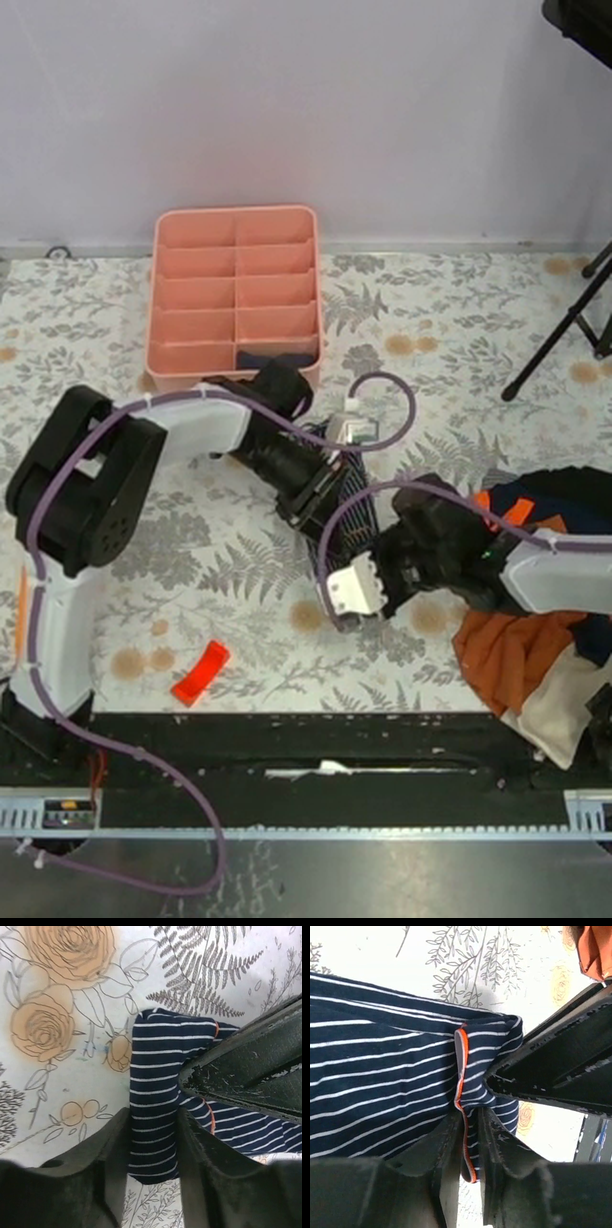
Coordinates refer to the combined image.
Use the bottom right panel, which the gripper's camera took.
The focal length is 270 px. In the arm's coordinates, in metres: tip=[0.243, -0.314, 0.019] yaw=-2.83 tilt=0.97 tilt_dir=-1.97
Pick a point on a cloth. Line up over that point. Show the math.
Cloth: at (331, 1071)
Going straight down, the gripper lands at: (469, 1113)
Error right in the picture ~ -0.067 m
Error up in the picture ~ 0.031 m
Picture right, in the arm's axes = (cos(yaw), sin(yaw)) = (cos(-2.83), sin(-2.83)) = (-0.952, -0.307)
Picture up, in the arm's axes = (-sin(yaw), cos(yaw)) = (0.307, -0.952)
Move = error right * picture right + error up * picture up = -0.067 * (-0.952, -0.307) + 0.031 * (0.307, -0.952) = (0.073, -0.009) m
New position = tip + move = (0.243, -0.314) + (0.073, -0.009) = (0.316, -0.323) m
Length of the move = sqrt(0.073**2 + (-0.009)**2) = 0.074 m
Lined up before moving (within 0.02 m)? 0.074 >= 0.02, so no
